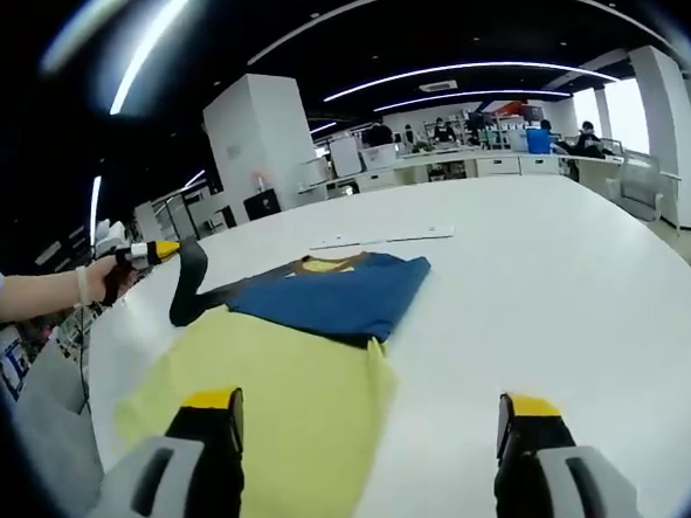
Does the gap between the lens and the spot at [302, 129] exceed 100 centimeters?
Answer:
yes
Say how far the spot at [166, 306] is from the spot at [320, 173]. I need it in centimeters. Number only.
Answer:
230.0
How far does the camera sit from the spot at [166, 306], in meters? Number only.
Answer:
0.507
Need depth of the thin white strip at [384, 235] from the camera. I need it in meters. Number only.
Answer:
0.474
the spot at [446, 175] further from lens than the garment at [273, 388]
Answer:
yes
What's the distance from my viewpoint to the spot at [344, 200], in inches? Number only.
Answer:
40.1
